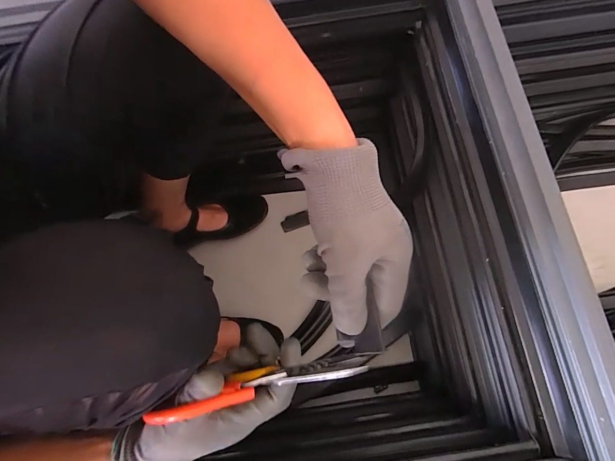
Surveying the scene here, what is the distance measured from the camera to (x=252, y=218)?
0.680m

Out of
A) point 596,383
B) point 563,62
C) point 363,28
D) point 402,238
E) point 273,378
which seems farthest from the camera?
point 563,62

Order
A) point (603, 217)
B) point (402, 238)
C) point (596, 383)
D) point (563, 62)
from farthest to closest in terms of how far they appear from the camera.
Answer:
point (603, 217) → point (563, 62) → point (596, 383) → point (402, 238)

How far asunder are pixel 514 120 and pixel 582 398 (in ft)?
0.847

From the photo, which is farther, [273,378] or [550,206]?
[550,206]

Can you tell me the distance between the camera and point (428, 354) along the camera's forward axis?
62.9 centimetres

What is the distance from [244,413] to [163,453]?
68 mm

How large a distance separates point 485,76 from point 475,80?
1.5 cm

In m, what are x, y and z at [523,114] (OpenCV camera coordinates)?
(0.212, -0.113, 0.325)

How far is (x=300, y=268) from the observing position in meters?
0.686

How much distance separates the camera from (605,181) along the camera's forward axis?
71.0 centimetres

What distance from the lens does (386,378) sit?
2.017 ft

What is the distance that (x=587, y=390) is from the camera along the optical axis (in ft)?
0.907

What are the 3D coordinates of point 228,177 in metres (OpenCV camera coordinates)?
(-0.168, -0.112, 0.699)

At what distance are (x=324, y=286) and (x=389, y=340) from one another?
408 millimetres

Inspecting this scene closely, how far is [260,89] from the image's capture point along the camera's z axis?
216 mm

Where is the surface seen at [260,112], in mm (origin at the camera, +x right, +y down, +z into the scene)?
(-34, -85, 239)

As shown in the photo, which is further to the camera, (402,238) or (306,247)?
(306,247)

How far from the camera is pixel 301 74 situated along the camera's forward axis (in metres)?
0.206

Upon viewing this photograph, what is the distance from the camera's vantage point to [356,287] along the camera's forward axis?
0.215 metres

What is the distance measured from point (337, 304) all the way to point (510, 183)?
9.24 inches

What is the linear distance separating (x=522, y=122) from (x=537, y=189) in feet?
0.225
